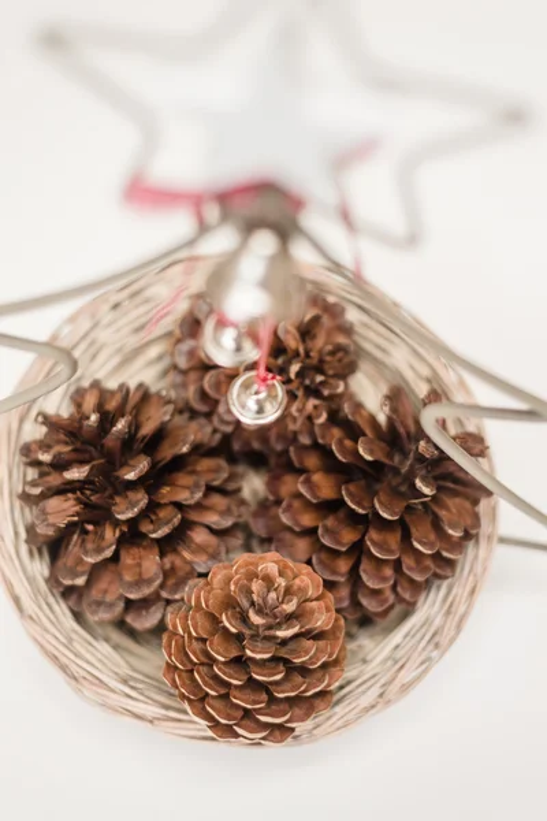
**Is the large pine cone located at (129,502)'s width under 7 inches? Answer yes or no.**
Yes

